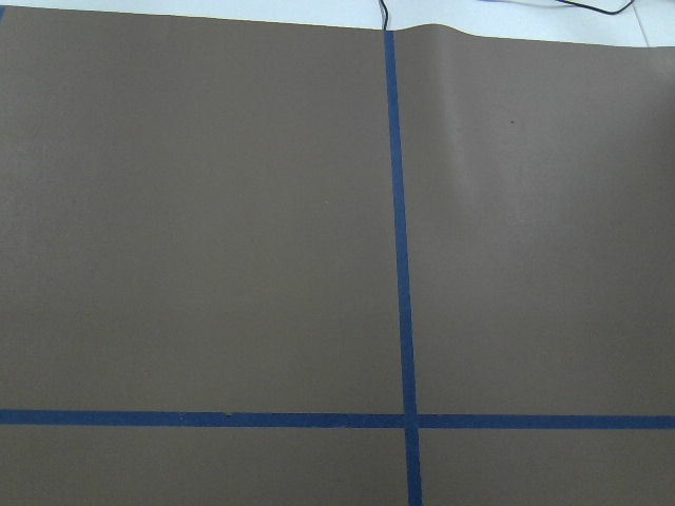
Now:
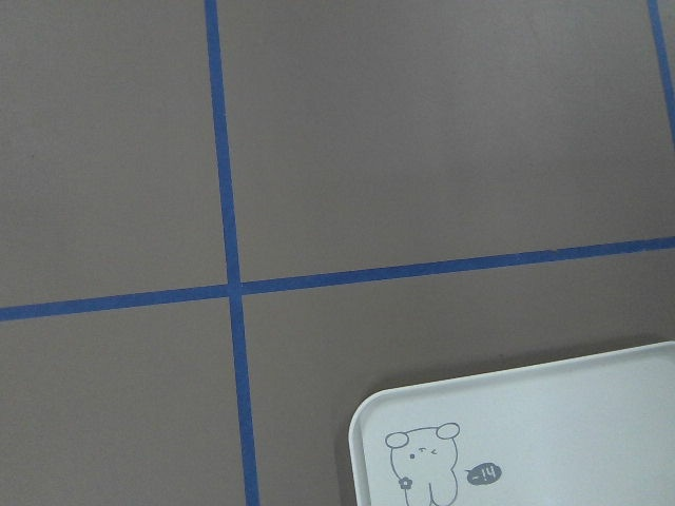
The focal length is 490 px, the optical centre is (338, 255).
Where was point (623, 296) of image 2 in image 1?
[305, 483]
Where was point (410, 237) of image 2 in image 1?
[59, 378]
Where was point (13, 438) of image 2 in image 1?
out of view
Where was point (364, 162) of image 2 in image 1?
[37, 292]
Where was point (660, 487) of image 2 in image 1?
out of view
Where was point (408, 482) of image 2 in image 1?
out of view
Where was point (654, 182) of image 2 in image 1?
[368, 348]
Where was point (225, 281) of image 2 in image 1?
out of view
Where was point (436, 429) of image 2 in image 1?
out of view
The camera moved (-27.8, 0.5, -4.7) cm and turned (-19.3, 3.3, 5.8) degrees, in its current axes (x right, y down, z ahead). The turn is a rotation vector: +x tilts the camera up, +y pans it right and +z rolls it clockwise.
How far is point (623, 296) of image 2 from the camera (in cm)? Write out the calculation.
In image 1: (305, 483)
Lens distortion: small
Corrected for the turn = (305, 483) rotated by (19.3, -3.3, -5.8) degrees = (294, 308)
Shift in x = 294 - 623 = -329 px
Pixels from centre = 294 - 338 = -44 px
Depth = (focal length * move right - pixels from centre * move ahead) / shift = (490 * (-27.8) - (-44) * (-4.7)) / (-329) = (-13622 - 206.8) / (-329) = -13828.8 / (-329) = 42.0 cm
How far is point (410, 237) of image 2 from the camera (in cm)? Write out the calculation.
In image 1: (59, 378)
Lens distortion: small
Corrected for the turn = (59, 378) rotated by (19.3, -3.3, -5.8) degrees = (37, 241)
Shift in x = 37 - 410 = -373 px
Pixels from centre = 37 - 338 = -301 px
Depth = (focal length * move right - pixels from centre * move ahead) / shift = (490 * (-27.8) - (-301) * (-4.7)) / (-373) = (-13622 - 1414.7) / (-373) = -15036.7 / (-373) = 40.3 cm
